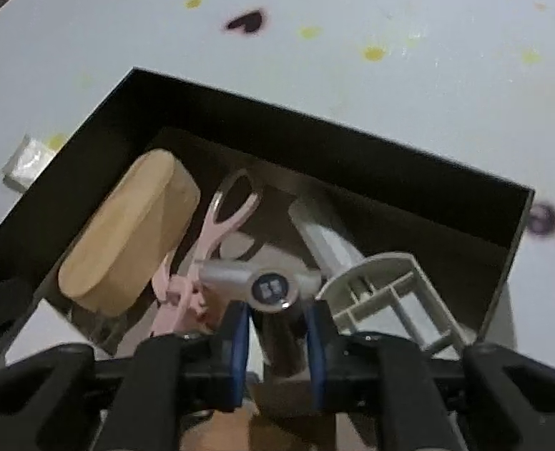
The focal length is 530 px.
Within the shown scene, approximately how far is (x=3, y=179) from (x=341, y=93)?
0.773 ft

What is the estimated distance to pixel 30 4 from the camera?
46.4 centimetres

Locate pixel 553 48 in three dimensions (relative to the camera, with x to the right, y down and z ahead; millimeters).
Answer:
(175, -109, 291)

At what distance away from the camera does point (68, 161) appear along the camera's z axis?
23.8cm

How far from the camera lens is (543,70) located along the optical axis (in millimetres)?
284

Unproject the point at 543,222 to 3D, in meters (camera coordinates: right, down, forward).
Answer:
(0.129, 0.001, 0.236)

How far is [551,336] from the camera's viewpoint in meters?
0.208

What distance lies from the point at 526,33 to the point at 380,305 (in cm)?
21.5

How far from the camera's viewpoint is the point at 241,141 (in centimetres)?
25.4

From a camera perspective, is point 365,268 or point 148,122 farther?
point 148,122

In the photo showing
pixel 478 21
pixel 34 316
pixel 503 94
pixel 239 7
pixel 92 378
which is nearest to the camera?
pixel 92 378

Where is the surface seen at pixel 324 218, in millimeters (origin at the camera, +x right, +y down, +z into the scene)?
(21, -3, 239)

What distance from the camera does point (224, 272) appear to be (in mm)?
209

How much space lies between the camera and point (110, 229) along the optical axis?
0.808 ft

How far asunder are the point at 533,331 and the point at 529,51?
0.182 metres

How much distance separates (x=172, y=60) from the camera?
35.9 cm

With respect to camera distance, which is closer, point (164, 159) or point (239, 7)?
point (164, 159)

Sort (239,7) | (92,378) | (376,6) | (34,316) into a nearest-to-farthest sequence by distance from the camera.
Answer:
(92,378) → (34,316) → (376,6) → (239,7)

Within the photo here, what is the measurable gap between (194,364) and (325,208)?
15.2 centimetres

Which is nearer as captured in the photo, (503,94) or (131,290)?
(131,290)

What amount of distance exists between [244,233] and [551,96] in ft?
0.628

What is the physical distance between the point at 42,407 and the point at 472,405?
6.8cm

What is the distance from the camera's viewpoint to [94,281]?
232 mm
